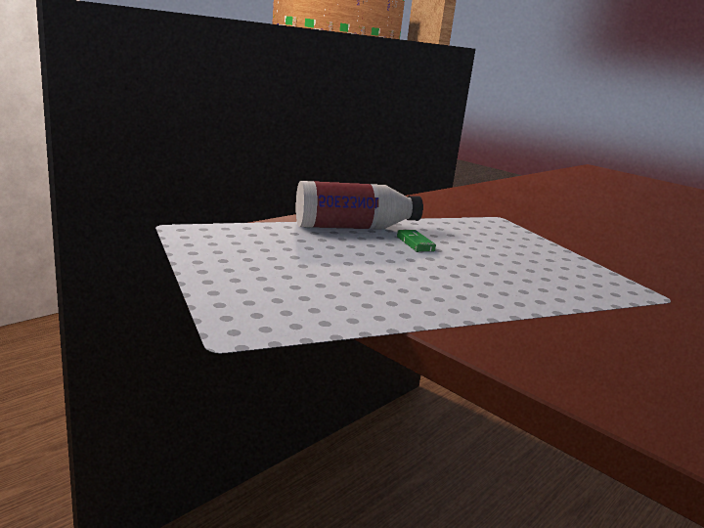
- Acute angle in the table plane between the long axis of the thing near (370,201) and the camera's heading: 74°
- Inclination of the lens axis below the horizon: 20°
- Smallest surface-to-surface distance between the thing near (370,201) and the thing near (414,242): 1.3 cm
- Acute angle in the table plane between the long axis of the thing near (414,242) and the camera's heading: 23°
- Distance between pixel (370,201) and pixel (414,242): 7.2 cm
